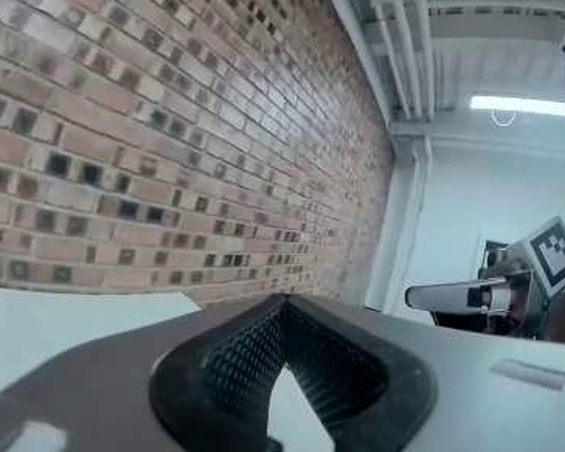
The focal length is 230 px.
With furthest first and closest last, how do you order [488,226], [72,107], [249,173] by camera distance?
[488,226]
[249,173]
[72,107]

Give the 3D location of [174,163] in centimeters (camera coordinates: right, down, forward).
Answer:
(-30.0, -16.6, 59.7)

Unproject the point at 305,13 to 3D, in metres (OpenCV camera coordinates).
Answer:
(0.114, -1.018, 0.848)

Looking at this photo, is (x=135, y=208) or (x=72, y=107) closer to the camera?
(x=72, y=107)

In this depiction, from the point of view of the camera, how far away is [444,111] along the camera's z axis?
230.7 centimetres

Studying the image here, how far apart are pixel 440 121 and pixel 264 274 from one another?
2716 mm

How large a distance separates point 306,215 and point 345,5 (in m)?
1.430

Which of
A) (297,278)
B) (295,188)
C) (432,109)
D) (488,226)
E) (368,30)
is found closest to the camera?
(295,188)

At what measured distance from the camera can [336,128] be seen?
1.363 meters

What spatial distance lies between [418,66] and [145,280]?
8.139 ft

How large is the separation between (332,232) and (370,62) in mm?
1502

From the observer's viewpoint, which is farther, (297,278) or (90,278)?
(297,278)

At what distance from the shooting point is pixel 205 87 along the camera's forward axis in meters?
0.598

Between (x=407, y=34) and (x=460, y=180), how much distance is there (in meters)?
2.182

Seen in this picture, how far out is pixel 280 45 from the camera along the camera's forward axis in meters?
0.787

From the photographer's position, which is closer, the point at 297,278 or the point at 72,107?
the point at 72,107

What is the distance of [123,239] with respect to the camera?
0.535 metres

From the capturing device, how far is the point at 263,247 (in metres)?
1.026

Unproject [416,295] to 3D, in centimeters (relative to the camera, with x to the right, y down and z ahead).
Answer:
(14.2, 7.8, 23.2)

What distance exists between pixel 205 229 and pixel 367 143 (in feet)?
5.702

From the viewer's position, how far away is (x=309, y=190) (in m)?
1.252

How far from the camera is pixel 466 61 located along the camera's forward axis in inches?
64.89

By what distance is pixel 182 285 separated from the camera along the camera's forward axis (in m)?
0.725
